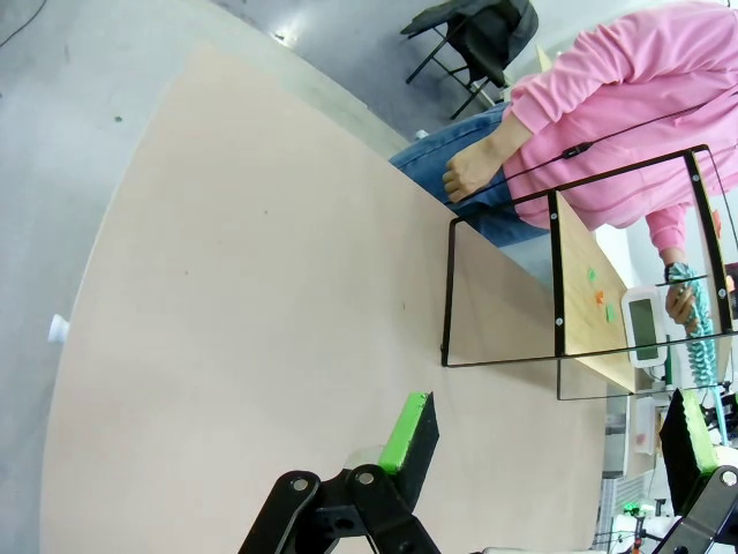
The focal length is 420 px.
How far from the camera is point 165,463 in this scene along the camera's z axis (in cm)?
28.9

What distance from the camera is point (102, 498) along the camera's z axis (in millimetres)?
229

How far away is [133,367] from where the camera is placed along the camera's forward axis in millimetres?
286

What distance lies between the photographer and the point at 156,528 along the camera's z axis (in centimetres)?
26.2

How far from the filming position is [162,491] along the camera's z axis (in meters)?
0.279

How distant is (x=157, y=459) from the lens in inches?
11.18

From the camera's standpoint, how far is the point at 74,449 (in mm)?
221
